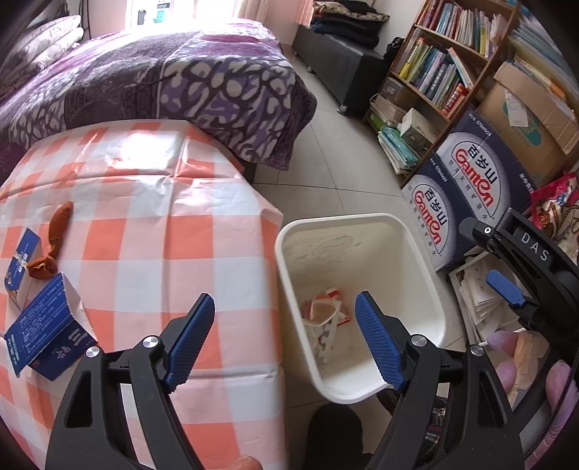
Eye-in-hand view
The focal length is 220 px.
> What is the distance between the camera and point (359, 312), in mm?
107 millimetres
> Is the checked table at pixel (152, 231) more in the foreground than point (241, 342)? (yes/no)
no
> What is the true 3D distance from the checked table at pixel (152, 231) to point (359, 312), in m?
0.223 metres
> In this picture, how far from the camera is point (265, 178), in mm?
662 millimetres
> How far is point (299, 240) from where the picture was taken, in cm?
29.5 centimetres
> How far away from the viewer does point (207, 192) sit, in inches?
10.6 inches
